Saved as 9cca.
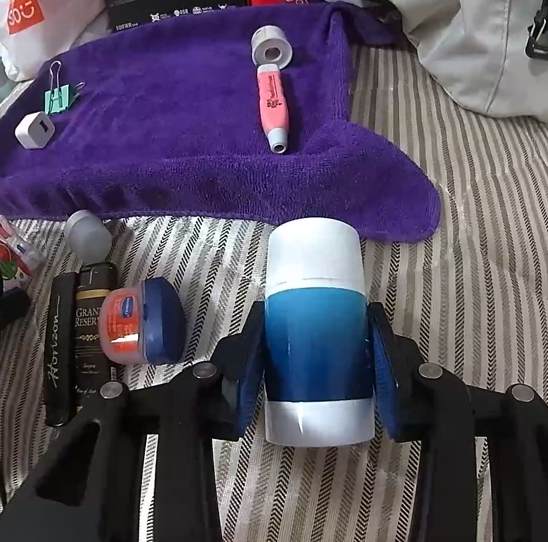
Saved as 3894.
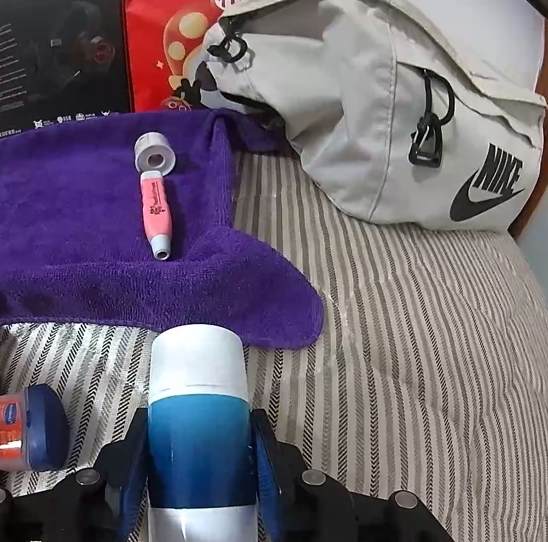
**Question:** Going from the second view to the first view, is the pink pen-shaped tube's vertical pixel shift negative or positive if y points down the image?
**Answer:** negative

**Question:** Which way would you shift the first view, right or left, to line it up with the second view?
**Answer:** left

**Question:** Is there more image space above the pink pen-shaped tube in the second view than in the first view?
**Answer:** yes

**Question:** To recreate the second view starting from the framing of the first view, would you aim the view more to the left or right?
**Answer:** right

